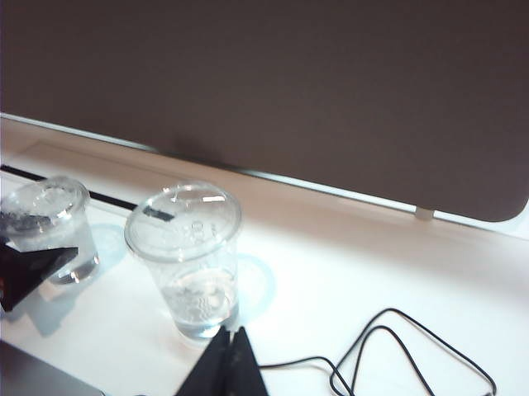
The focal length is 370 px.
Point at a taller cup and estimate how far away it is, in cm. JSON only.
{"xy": [188, 260], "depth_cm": 28.3}
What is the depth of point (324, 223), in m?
0.512
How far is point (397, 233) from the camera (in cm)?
49.0
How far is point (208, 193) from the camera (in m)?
0.330
